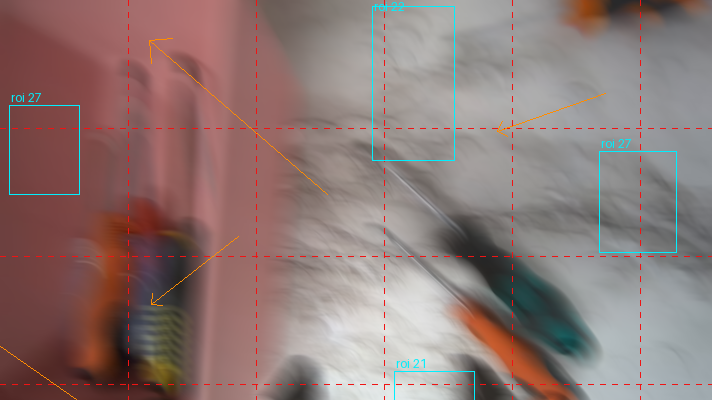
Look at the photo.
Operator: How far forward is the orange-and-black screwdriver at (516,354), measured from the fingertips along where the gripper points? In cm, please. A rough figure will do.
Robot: 5
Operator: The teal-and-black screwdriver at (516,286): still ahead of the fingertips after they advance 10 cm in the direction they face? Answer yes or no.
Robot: no
